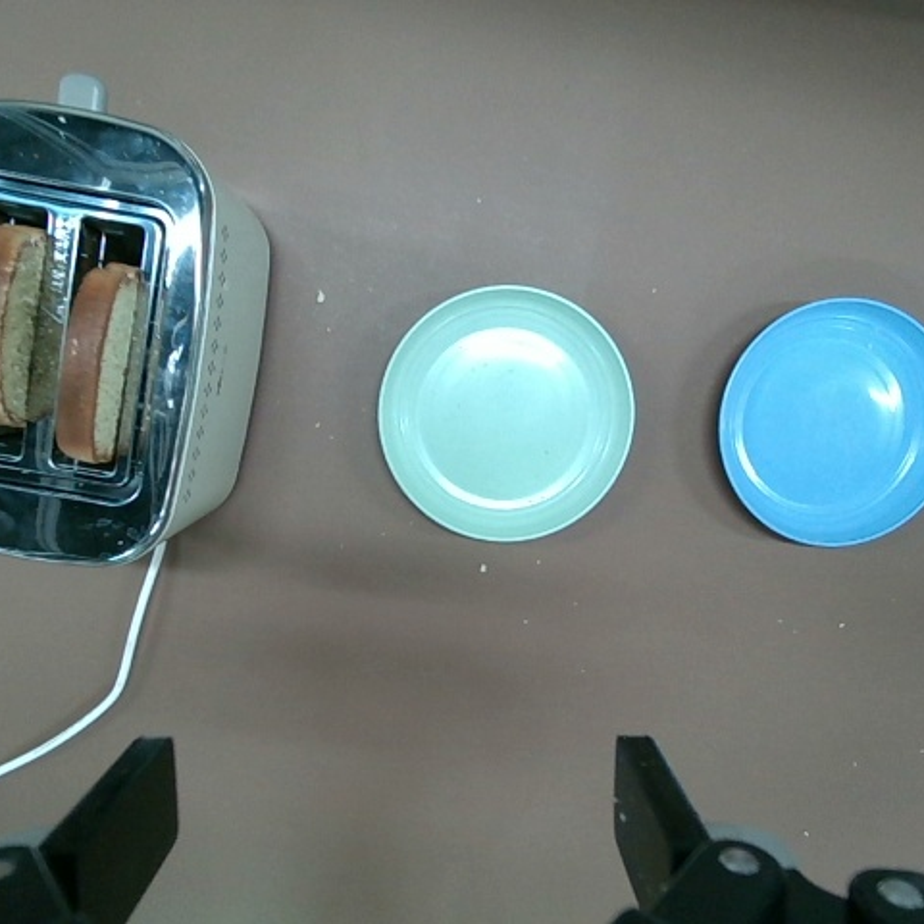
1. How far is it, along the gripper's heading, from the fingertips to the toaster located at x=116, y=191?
Roughly 0.25 m.
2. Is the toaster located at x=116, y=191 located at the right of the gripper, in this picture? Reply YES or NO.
NO.
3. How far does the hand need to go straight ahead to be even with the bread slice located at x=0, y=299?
Roughly 0.21 m.
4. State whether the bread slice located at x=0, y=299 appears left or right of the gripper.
Left.
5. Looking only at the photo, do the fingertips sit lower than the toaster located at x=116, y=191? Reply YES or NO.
YES.
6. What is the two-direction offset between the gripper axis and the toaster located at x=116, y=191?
Left by 0.17 m, up by 0.19 m.
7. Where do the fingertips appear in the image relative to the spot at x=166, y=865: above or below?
Above.
